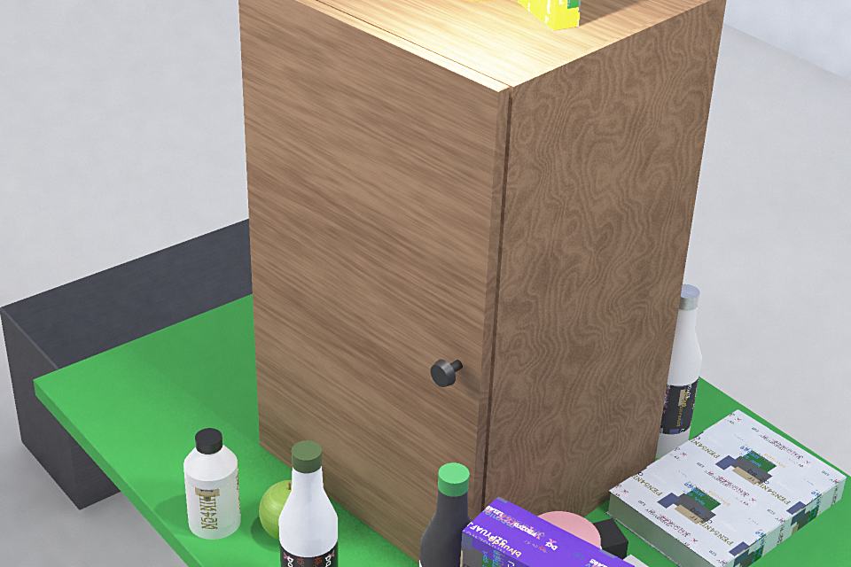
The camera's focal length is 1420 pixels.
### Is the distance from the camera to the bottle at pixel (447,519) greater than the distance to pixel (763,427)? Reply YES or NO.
NO.

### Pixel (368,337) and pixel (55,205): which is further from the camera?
Pixel (55,205).

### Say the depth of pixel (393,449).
5 ft.

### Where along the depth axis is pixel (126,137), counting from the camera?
14 ft.

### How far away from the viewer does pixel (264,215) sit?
5 ft.

